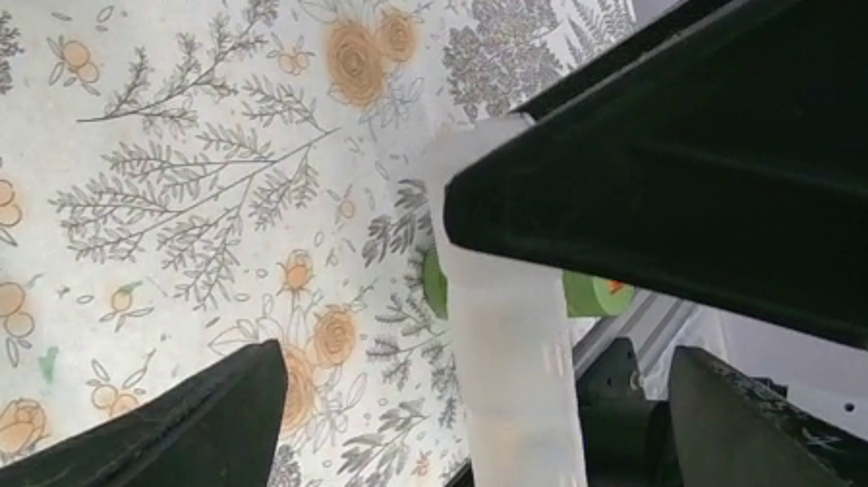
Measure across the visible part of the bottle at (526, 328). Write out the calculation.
True size ~ 2.3 cm
Edges: (452, 341), (568, 322)
Size in pixels = sqrt((568 - 452)**2 + (341 - 322)**2) = 118 px
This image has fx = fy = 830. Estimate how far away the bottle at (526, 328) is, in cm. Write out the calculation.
Depth = focal length * true size / size in pixels = 830 * 2.3 / 118 = 16.2 cm
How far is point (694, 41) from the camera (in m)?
0.133
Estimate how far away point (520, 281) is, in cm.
15.9
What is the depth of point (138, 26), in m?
0.332
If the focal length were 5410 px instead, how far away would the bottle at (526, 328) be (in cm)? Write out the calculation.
Depth = focal length * true size / size in pixels = 5410 * 2.3 / 118 = 105.4 cm
